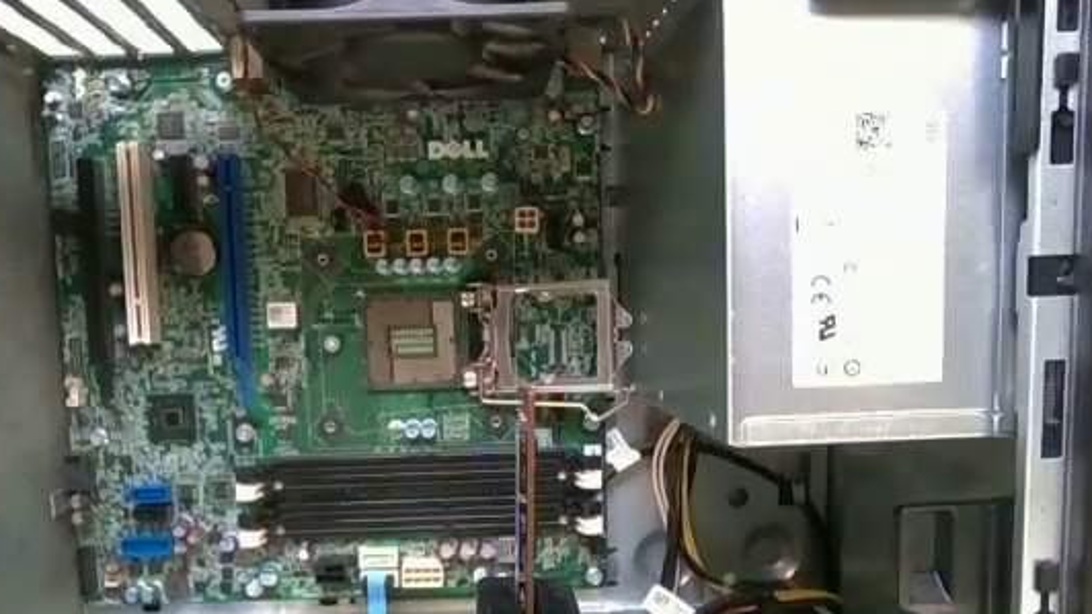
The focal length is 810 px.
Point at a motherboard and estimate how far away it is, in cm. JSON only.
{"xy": [317, 300], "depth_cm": 36.4}
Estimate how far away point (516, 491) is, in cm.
36.6
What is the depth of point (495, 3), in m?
0.220
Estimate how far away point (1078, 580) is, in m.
0.220
